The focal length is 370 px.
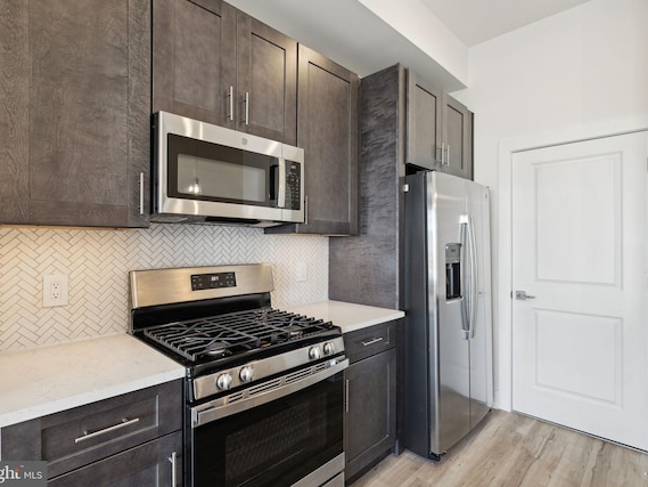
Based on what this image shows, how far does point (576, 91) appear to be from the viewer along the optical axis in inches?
97.9

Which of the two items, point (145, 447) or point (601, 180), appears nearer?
point (145, 447)

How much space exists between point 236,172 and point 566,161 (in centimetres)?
228

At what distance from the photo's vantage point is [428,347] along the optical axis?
7.11ft

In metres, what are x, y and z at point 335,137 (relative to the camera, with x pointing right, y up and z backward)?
(0.07, 0.65, -2.24)

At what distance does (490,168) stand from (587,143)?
651 mm

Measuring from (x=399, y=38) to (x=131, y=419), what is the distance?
2.44 m

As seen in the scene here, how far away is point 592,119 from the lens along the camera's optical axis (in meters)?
2.41

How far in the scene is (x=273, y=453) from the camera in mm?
1477

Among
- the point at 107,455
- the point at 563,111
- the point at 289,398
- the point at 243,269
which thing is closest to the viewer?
the point at 107,455

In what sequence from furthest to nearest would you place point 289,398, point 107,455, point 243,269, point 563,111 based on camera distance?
point 563,111, point 243,269, point 289,398, point 107,455

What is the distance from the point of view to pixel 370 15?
2.10 metres

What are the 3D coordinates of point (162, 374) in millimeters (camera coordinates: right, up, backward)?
(-519, -422, -1194)

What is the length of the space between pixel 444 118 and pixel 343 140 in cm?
89

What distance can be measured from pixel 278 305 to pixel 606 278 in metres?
2.15

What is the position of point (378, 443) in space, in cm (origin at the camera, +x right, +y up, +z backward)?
(31, -114, -209)

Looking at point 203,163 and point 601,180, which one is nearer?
point 203,163

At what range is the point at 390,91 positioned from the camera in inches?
89.6

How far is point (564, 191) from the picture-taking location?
2.55 m

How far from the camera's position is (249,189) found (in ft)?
5.75

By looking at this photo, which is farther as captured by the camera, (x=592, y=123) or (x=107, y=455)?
(x=592, y=123)

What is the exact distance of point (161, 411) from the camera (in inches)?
47.5

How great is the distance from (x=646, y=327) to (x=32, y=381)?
3084mm
